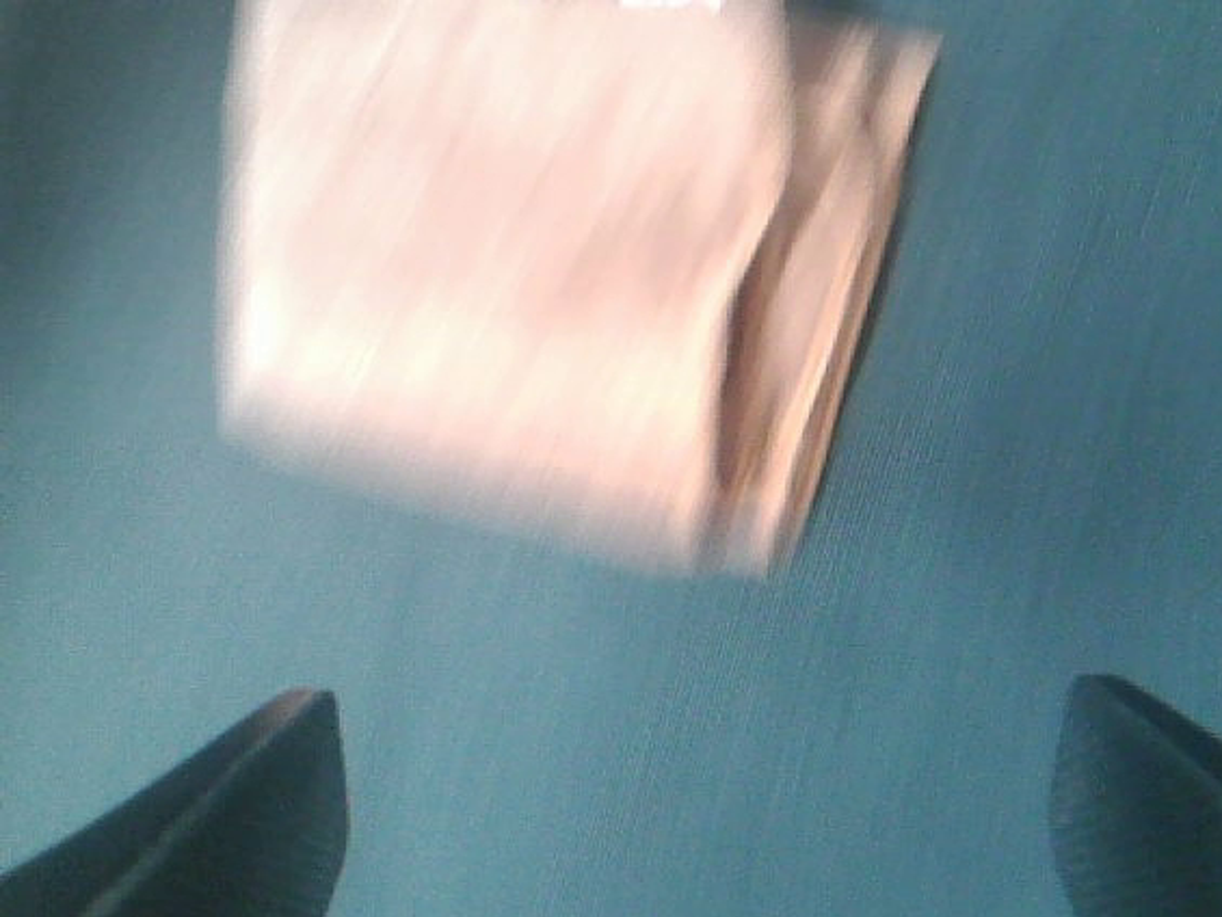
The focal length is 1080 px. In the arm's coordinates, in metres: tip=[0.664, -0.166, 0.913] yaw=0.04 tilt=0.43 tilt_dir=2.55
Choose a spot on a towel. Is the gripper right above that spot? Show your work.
Towel: pixel (554, 247)
Where the gripper would land: (898, 543)
Offset right in the picture ≈ -0.092 m
Offset up in the picture ≈ 0.074 m
Picture right, in the arm's axes = (cos(yaw), sin(yaw)) = (cos(0.04), sin(0.04)) = (0.999, 0.040)
Picture up, in the arm's axes = (-sin(yaw), cos(yaw)) = (-0.040, 0.999)
Move = offset right × picture right + offset up × picture up = -0.092 × (0.999, 0.040) + 0.074 × (-0.040, 0.999) = (-0.095, 0.070) m
Goal = tip + move = (0.664, -0.166) + (-0.095, 0.070) = (0.569, -0.096) m
Distance to move = √((-0.095)² + 0.070²) = 0.118 m
Lined up (within 0.02 m)? 0.118 ≥ 0.02, so no
